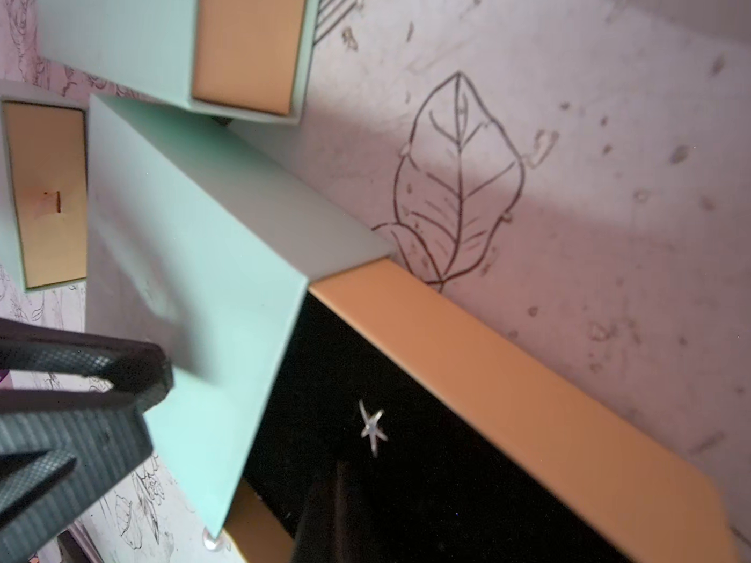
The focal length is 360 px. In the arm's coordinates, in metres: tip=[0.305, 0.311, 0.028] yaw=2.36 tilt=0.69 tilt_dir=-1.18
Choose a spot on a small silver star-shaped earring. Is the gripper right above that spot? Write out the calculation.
Small silver star-shaped earring: pixel (370, 431)
Going straight down, the gripper lands at: (376, 444)
Offset right in the picture ≈ 0.011 m
Offset up in the picture ≈ 0.020 m
Picture right, in the arm's axes = (cos(yaw), sin(yaw)) = (cos(2.36), sin(2.36)) = (-0.710, 0.704)
Picture up, in the arm's axes = (-sin(yaw), cos(yaw)) = (-0.704, -0.710)
Move = offset right × picture right + offset up × picture up = 0.011 × (-0.710, 0.704) + 0.020 × (-0.704, -0.710) = (-0.022, -0.006) m
Target = tip + move = (0.305, 0.311) + (-0.022, -0.006) = (0.283, 0.305) m
Length of the move = √((-0.022)² + (-0.006)²) = 0.023 m
Lined up (within 0.02 m)? 0.023 ≥ 0.02, so no
